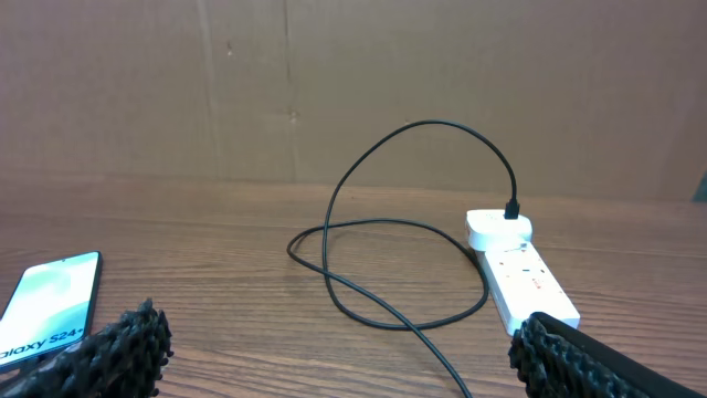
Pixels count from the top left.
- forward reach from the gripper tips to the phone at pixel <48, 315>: 19.0 cm
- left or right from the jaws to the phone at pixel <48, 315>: left
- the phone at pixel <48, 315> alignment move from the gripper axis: 29.2 cm left, then 17.4 cm down
